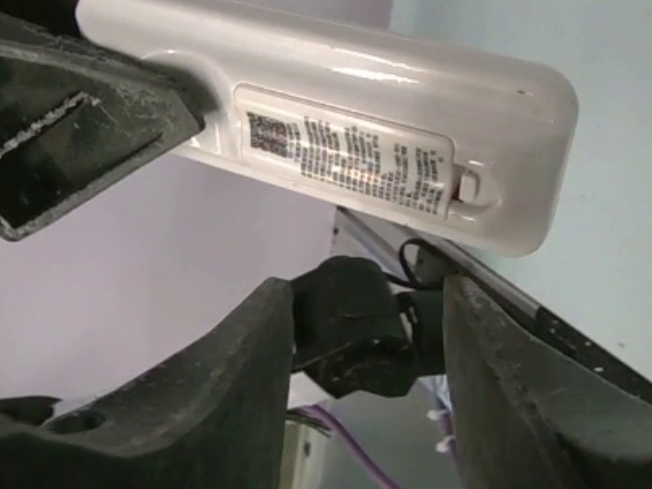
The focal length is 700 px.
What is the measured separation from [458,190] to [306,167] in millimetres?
38

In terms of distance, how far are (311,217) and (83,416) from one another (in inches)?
28.93

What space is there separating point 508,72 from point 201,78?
75mm

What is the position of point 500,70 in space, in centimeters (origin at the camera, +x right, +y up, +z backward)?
(3.6, 3.6, -14.0)

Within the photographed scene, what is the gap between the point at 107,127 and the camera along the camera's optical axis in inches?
7.36

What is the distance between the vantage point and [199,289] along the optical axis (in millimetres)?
794

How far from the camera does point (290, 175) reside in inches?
6.82

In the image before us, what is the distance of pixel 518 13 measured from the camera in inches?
19.05

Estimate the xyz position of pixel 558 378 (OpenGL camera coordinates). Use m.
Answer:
(0.030, -0.017, -0.089)

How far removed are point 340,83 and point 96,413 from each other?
3.76 inches

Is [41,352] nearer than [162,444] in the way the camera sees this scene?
No

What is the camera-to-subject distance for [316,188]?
0.173 metres

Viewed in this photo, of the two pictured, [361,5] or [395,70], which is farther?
[361,5]

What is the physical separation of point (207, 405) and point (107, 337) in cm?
73.3

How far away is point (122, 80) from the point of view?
17.2cm

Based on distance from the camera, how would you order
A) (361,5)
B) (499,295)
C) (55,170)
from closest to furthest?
(55,170)
(499,295)
(361,5)

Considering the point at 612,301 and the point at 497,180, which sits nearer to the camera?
the point at 497,180

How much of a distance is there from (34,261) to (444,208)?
64.7cm

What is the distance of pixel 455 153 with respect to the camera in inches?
5.82

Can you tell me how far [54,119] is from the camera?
0.633 feet

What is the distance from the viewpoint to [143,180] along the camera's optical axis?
2.390 feet

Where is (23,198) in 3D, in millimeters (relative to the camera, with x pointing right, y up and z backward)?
(-90, 14, -212)

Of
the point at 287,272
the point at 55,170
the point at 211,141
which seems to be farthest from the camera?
the point at 287,272
